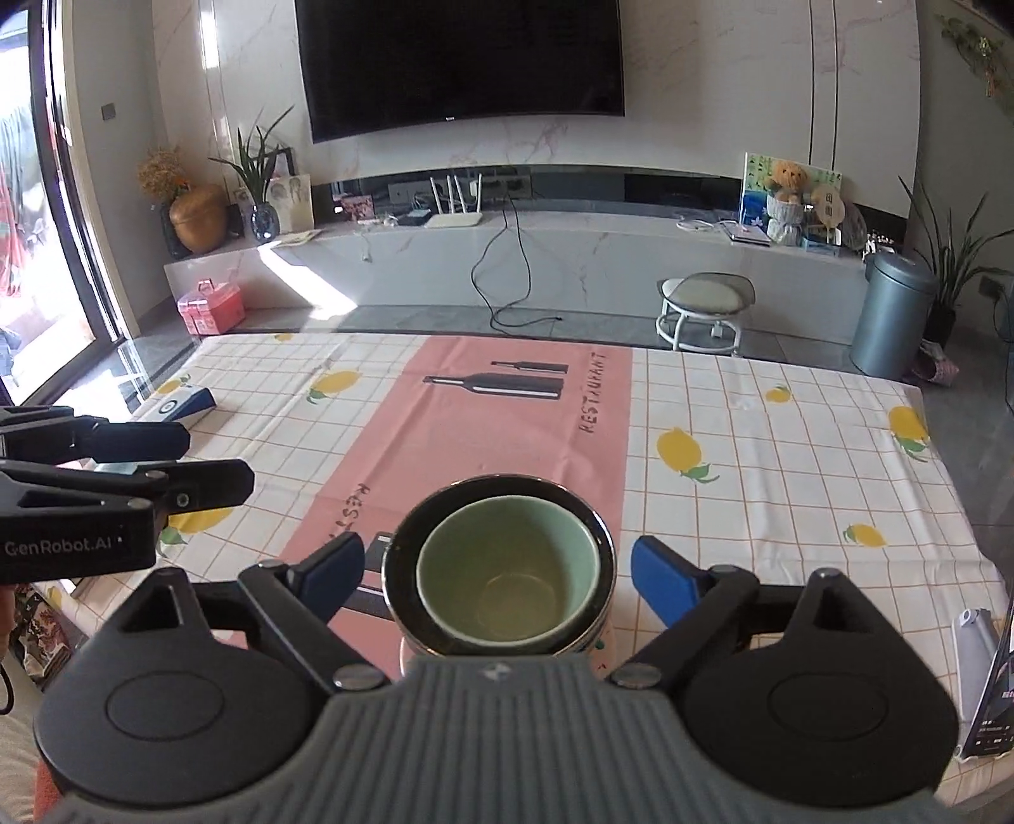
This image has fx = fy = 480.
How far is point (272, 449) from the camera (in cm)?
51.1
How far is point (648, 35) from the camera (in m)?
1.11
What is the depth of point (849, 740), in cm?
3.6
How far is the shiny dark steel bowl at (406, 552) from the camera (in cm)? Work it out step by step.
True size ≈ 12.6 cm
Edge pixels: (382, 565), (616, 565)
Apparent size = 616 − 382 = 234 px
Distance from the camera = focal length × true size / apparent size = 480 × 12.6 / 234 = 25.8 cm
